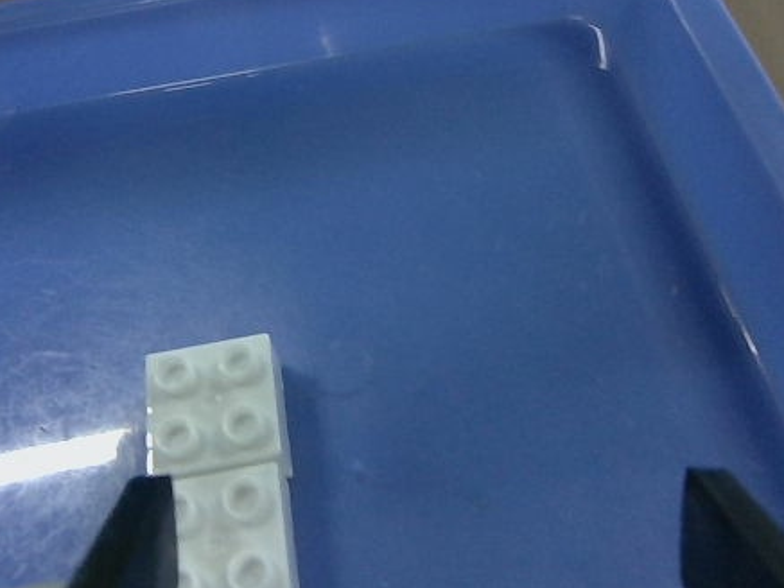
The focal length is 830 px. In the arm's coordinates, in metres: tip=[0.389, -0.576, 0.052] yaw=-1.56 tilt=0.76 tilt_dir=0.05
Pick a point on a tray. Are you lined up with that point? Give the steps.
Tray: pixel (488, 164)
Where the gripper would land if lowered vertically: (423, 558)
Gap right in the picture ≈ 0.026 m
Gap up in the picture ≈ 0.116 m
Picture right, in the arm's axes = (cos(yaw), sin(yaw)) = (cos(-1.56), sin(-1.56)) = (0.011, -1.000)
Picture up, in the arm's axes = (-sin(yaw), cos(yaw)) = (1.000, 0.011)
Move = gap right * picture right + gap up * picture up = 0.026 * (0.011, -1.000) + 0.116 * (1.000, 0.011) = (0.116, -0.025) m
Target = tip + move = (0.389, -0.576) + (0.116, -0.025) = (0.505, -0.601) m
Distance to move = sqrt(0.116^2 + (-0.025)^2) = 0.119 m
Lined up (within 0.02 m)? 0.119 >= 0.02, so no
